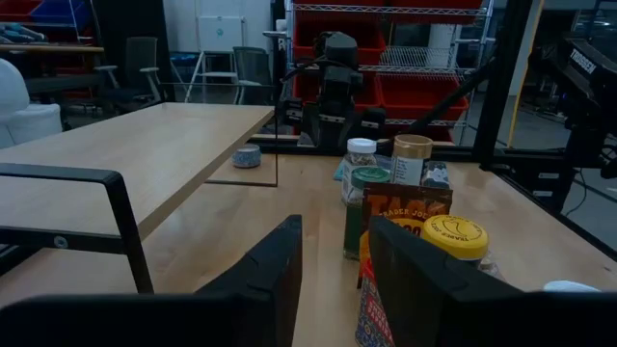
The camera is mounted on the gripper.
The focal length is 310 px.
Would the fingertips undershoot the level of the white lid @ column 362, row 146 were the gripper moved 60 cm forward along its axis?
No.
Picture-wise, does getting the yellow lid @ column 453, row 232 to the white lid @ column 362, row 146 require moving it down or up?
Up.
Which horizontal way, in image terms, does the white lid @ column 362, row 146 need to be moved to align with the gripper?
Left.
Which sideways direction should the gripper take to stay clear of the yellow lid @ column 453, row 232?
Left.
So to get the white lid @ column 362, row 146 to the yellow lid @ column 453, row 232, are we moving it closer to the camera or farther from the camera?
Closer.
